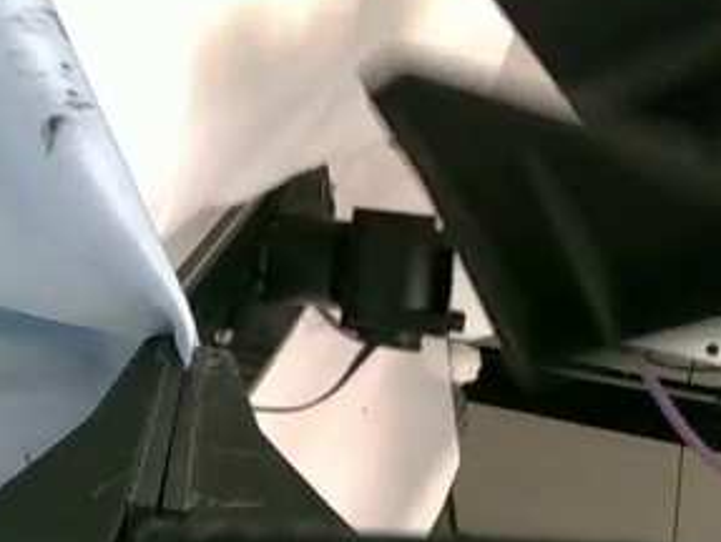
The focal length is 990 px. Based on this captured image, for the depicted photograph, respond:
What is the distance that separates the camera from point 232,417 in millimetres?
106

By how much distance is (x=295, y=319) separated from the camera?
75.6cm

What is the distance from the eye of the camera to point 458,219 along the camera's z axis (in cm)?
23.5

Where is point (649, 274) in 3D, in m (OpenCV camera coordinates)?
(0.063, 0.001, 0.225)

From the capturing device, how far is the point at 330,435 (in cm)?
85.6

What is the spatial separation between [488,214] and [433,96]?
3.1 cm

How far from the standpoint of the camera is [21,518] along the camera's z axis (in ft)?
0.253

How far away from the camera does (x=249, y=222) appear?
672 mm

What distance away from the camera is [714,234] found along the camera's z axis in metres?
0.219

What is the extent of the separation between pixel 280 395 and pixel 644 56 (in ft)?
1.630

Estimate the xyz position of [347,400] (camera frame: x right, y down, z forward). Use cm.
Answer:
(-1.2, 11.5, 88.1)

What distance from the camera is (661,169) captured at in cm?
21.6

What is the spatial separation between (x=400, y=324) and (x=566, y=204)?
42.0 cm

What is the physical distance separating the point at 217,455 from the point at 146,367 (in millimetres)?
34

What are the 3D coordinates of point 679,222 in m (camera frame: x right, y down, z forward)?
(0.068, -0.011, 0.220)

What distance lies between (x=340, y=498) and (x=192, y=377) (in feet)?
2.614

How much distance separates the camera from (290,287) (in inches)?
27.55

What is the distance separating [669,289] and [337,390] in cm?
63.0
